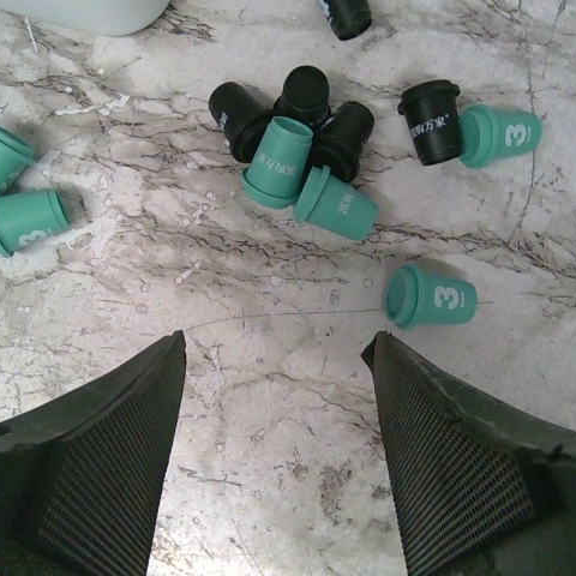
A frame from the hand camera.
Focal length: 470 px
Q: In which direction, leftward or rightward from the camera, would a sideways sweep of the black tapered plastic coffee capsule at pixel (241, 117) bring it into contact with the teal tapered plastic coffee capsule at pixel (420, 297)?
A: Rightward
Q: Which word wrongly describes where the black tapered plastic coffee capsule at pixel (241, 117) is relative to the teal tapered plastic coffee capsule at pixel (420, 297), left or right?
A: Right
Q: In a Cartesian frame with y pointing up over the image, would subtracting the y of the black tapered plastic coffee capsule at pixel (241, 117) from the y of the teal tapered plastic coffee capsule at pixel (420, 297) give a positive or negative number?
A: Negative
